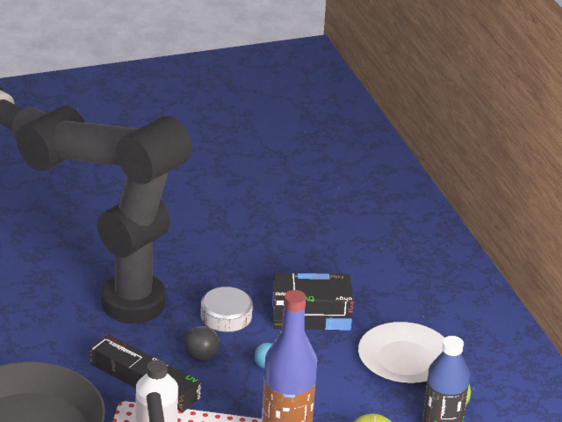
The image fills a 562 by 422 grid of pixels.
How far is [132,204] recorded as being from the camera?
2.844m

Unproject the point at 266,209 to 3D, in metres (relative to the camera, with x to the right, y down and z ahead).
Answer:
(-0.026, -0.002, 3.257)

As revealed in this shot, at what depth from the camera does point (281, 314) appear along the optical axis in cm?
295.8

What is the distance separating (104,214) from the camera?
113.39 inches

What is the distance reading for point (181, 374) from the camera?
9.230 ft

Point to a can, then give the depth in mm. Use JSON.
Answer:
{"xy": [226, 309], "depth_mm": 2956}

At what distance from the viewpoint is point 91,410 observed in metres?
2.757

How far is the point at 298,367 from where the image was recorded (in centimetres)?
259.0

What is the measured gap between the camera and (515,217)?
3.043m

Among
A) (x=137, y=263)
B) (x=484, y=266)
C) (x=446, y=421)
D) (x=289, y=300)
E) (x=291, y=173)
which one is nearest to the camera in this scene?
(x=289, y=300)

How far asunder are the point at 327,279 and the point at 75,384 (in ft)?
1.542

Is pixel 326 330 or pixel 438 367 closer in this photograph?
pixel 438 367

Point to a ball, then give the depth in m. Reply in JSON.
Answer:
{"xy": [202, 343], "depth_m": 2.863}

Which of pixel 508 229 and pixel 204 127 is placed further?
pixel 204 127

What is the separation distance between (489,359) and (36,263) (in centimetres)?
79.0

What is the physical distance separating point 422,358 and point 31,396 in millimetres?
633

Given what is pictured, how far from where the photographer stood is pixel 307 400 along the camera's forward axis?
2.632 metres

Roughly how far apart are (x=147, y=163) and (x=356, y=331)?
486mm

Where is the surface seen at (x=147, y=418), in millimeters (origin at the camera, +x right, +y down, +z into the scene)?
(-201, 311, 2697)
